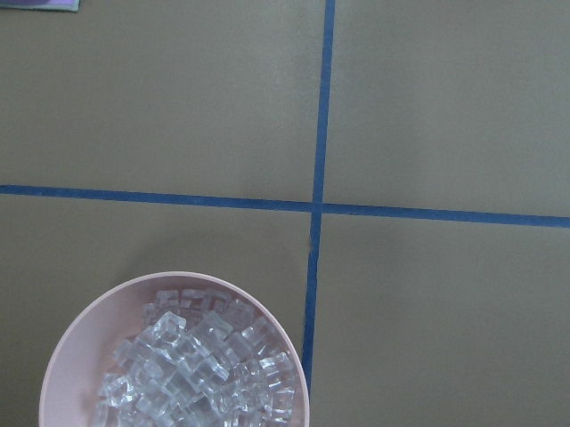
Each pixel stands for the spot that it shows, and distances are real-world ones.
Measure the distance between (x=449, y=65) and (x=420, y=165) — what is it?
112 mm

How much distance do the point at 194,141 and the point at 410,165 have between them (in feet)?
0.73

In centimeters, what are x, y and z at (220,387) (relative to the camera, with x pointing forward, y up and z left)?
(33.8, -14.4, 5.4)

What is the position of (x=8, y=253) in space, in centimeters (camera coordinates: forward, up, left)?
(42.8, -4.4, 28.9)

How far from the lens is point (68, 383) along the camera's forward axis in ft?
1.08

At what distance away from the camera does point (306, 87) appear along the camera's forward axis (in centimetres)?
43.5

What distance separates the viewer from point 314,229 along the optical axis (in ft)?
1.36

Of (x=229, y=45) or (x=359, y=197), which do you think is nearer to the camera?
(x=359, y=197)

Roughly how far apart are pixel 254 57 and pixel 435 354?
0.35m

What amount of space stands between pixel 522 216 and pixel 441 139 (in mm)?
109

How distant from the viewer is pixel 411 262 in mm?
404

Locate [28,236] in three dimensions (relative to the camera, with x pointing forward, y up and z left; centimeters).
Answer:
(42.9, -2.5, 26.8)

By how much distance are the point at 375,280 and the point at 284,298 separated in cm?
9.1

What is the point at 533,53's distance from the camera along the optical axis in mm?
426

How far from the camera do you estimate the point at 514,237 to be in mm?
402

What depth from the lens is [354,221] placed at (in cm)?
41.3

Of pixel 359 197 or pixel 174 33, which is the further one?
pixel 174 33

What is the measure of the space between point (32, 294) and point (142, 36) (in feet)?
0.98

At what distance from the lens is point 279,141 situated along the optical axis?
1.405 feet

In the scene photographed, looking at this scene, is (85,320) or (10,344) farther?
(10,344)

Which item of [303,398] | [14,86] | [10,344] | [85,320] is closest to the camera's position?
[303,398]

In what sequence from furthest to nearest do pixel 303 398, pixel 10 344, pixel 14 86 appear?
1. pixel 14 86
2. pixel 10 344
3. pixel 303 398

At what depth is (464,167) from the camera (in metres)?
0.41
